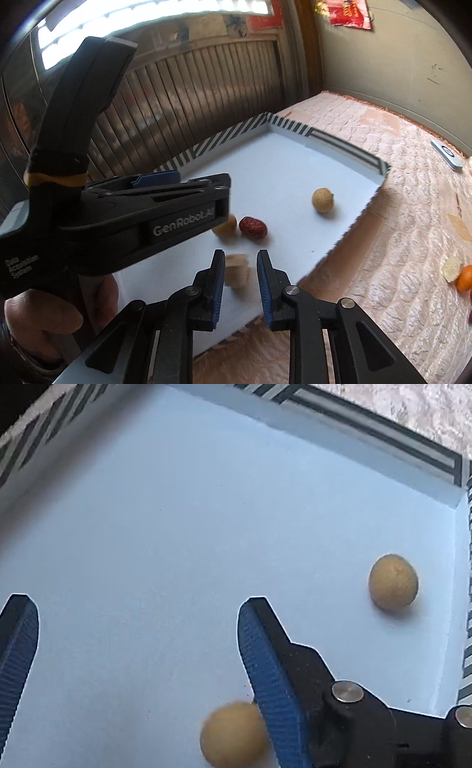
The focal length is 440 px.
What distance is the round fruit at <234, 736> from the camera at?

14.0 centimetres

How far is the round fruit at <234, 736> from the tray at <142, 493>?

12.4 centimetres

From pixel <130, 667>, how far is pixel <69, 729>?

3.4 centimetres

